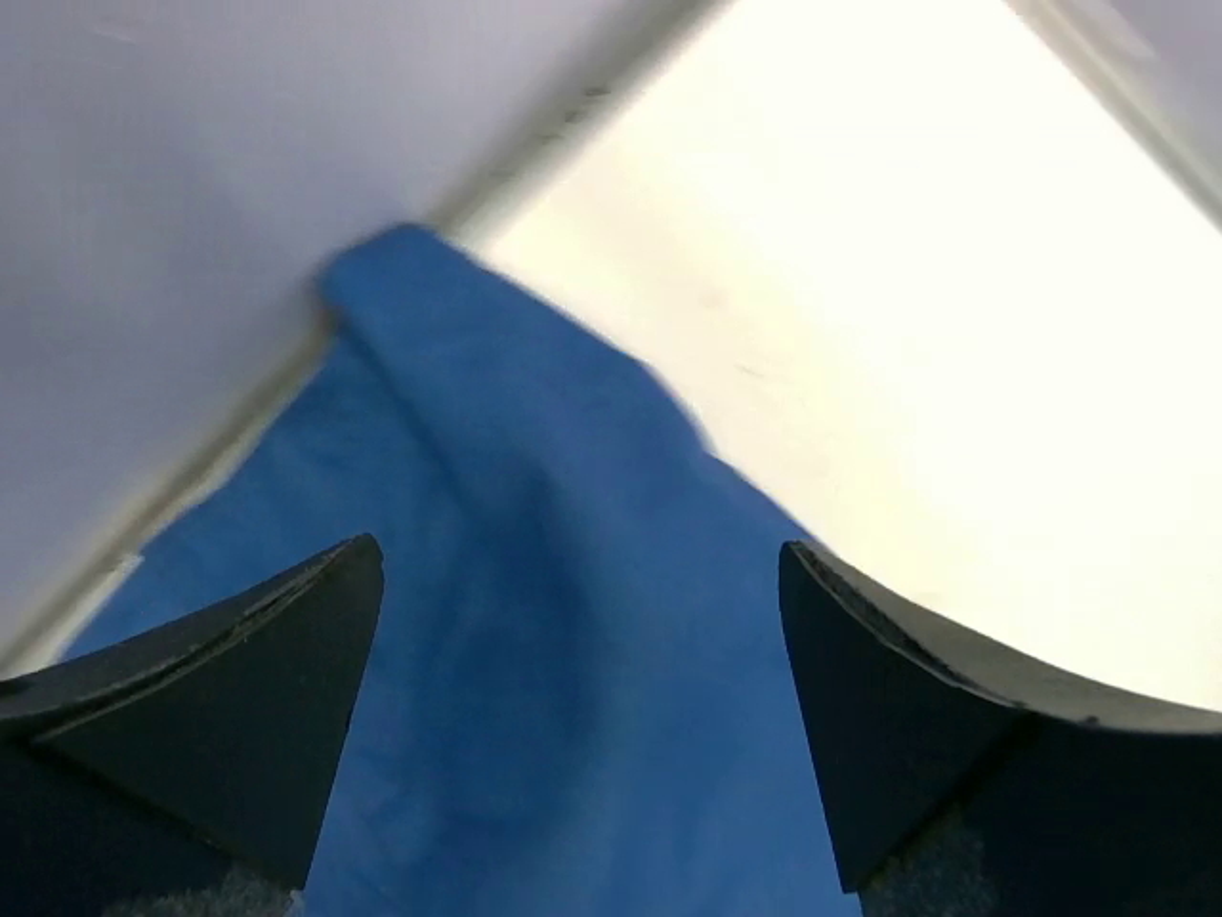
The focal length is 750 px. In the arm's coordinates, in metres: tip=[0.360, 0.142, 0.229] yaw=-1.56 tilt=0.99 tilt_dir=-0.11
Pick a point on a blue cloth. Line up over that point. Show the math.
Blue cloth: pixel (579, 744)
Going straight down, the gripper lands at: (528, 544)
Offset right in the picture ~ 0.023 m
Offset up in the picture ~ -0.082 m
Picture right, in the arm's axes = (cos(yaw), sin(yaw)) = (cos(-1.56), sin(-1.56)) = (0.011, -1.000)
Picture up, in the arm's axes = (-sin(yaw), cos(yaw)) = (1.000, 0.011)
Move = offset right * picture right + offset up * picture up = 0.023 * (0.011, -1.000) + (-0.082) * (1.000, 0.011) = (-0.082, -0.024) m
Goal = tip + move = (0.360, 0.142) + (-0.082, -0.024) = (0.278, 0.118) m
Distance to move = sqrt((-0.082)**2 + (-0.024)**2) = 0.085 m
Lined up to begin with (within 0.02 m)? 0.085 >= 0.02, so no
